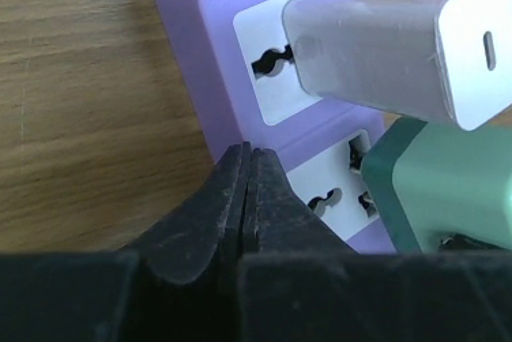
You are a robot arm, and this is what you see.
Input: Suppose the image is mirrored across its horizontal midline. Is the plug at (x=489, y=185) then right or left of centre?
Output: right
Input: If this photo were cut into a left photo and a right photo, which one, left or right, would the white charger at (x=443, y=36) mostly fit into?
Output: right
